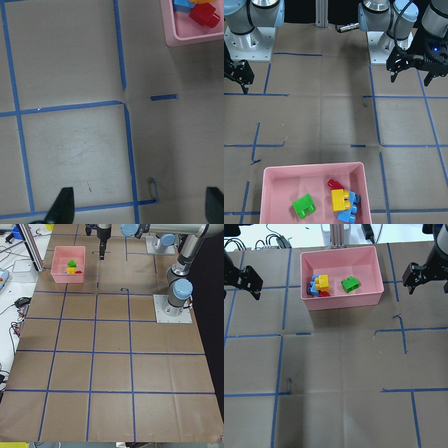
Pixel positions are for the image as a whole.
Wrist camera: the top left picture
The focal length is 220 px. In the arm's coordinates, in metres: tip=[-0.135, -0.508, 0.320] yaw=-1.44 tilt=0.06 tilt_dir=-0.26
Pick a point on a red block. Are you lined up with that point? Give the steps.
Red block: pixel (204, 15)
Spot straight below the gripper: (127, 130)
Error right in the picture ≈ 0.160 m
Error up in the picture ≈ 0.236 m
Picture right, in the arm's axes = (cos(yaw), sin(yaw)) = (cos(-1.44), sin(-1.44)) = (0.130, -0.991)
Picture up, in the arm's axes = (-sin(yaw), cos(yaw)) = (0.991, 0.130)
Move = error right × picture right + error up × picture up = 0.160 × (0.130, -0.991) + 0.236 × (0.991, 0.130) = (0.255, -0.128) m
Target = tip + move = (-0.135, -0.508) + (0.255, -0.128) = (0.120, -0.636) m
Length of the move = √(0.255² + (-0.128)²) = 0.285 m
Lined up (within 0.02 m)? 0.285 ≥ 0.02, so no
